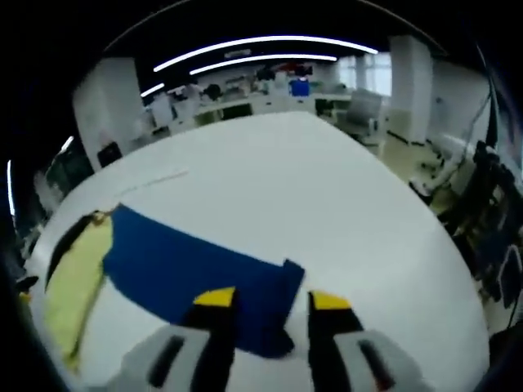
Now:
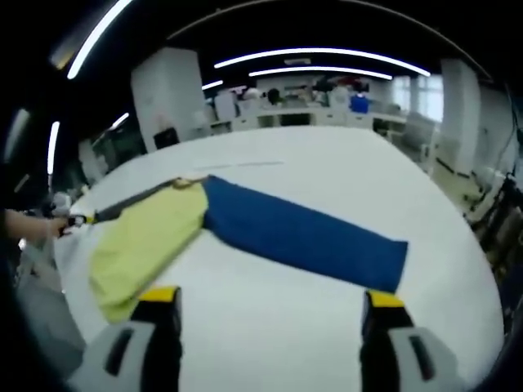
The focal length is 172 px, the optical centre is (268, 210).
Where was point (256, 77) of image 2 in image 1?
[196, 74]
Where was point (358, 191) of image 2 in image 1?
[266, 199]
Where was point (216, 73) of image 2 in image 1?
[156, 76]
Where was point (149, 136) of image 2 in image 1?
[93, 155]
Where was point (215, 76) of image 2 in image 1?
[155, 80]
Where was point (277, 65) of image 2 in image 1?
[217, 60]
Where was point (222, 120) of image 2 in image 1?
[160, 125]
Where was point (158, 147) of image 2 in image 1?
[102, 165]
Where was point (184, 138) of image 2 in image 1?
[125, 151]
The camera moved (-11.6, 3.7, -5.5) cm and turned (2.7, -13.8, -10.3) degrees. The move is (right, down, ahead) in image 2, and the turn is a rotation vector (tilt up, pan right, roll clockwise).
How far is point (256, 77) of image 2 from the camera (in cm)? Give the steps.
Same point in image 1: (196, 74)
Lens distortion: too large to triangulate
Estimated depth ~ 465.4 cm
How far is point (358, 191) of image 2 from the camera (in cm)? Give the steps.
Same point in image 1: (266, 199)
Lens distortion: too large to triangulate
Estimated depth ~ 30.3 cm
